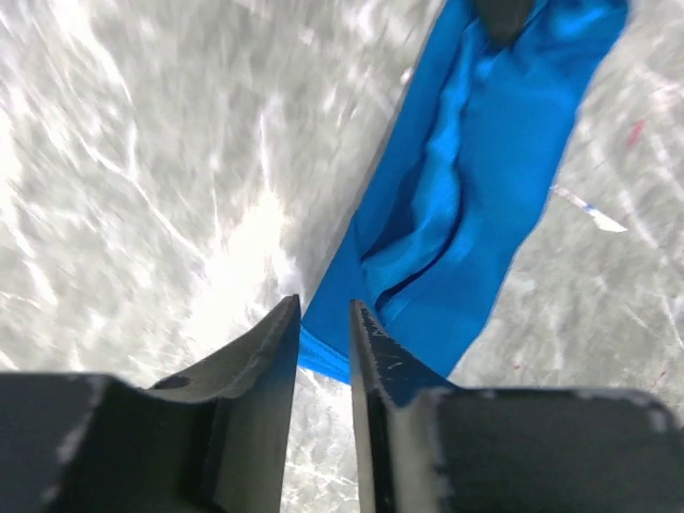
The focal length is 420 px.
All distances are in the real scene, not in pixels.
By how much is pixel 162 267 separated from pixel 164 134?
0.237 feet

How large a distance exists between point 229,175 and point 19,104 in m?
0.115

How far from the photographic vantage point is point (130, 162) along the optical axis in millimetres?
224

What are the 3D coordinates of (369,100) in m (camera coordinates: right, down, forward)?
(0.015, -0.084, 0.223)

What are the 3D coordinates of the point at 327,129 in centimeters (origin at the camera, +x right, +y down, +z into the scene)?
(-0.7, -6.9, 22.4)

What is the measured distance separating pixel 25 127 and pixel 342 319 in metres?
0.197

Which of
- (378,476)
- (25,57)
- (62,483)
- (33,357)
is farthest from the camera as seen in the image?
(33,357)

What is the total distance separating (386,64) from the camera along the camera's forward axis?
22.0 cm

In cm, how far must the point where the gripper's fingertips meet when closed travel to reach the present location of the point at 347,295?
7.2

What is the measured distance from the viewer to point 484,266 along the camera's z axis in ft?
0.706

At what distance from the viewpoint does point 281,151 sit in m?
0.225

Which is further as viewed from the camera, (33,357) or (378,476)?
(33,357)

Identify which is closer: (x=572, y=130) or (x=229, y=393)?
(x=229, y=393)

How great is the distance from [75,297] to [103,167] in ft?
0.246

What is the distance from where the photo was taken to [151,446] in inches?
1.80

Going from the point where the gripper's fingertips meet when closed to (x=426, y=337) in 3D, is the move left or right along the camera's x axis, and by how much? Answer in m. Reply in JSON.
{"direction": "right", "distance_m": 0.052}

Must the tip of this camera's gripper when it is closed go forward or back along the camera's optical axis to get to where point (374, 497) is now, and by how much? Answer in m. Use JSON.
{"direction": "back", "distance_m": 0.079}

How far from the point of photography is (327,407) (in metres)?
0.247

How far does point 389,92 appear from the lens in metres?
0.222

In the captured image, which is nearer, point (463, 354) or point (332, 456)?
point (463, 354)

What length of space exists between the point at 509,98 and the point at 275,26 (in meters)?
0.127

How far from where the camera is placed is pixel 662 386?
0.251 metres

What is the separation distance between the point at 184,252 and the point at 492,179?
0.558ft

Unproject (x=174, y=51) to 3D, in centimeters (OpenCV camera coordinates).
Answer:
(-8.7, -10.8, 21.6)

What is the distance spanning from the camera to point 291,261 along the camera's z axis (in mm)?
234

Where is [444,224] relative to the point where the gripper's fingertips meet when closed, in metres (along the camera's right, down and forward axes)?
(0.056, -0.034, 0.055)

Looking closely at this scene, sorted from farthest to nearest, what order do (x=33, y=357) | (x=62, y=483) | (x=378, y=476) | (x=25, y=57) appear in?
(x=33, y=357), (x=25, y=57), (x=378, y=476), (x=62, y=483)
